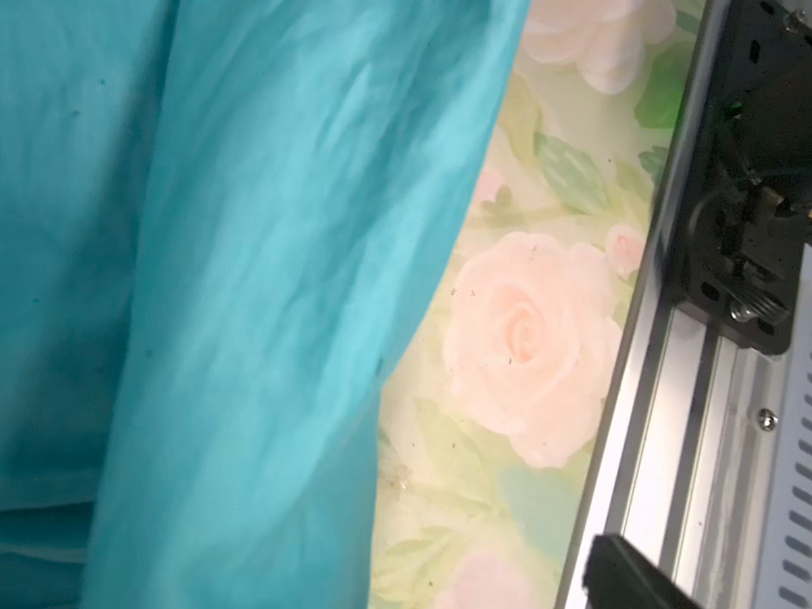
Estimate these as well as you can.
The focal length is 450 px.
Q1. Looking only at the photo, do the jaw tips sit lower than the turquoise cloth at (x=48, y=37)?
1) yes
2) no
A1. 1

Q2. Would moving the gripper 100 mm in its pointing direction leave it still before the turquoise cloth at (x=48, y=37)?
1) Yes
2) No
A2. 2

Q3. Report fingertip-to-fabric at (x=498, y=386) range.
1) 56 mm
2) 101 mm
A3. 2

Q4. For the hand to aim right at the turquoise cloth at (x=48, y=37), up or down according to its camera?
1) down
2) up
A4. 2

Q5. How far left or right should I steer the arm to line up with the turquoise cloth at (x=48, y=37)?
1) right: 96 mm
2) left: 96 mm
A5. 2

